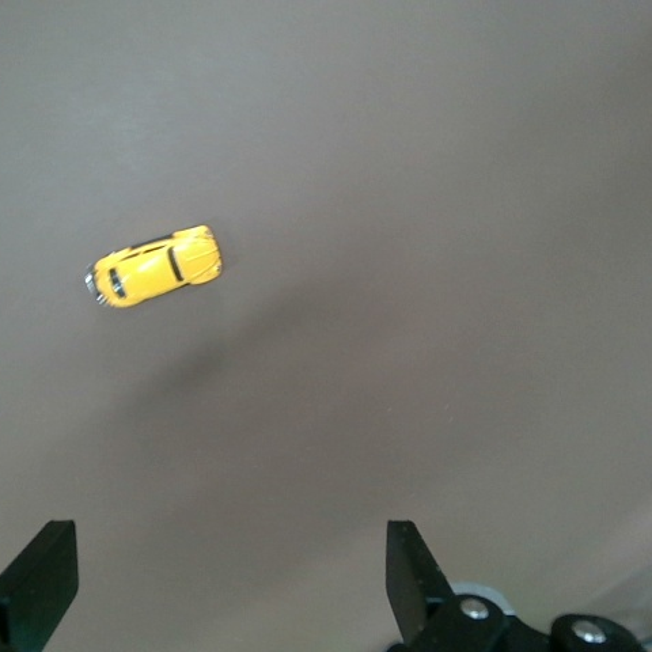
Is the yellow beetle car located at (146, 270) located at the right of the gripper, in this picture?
No

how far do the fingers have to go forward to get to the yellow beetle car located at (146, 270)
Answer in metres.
0.275 metres

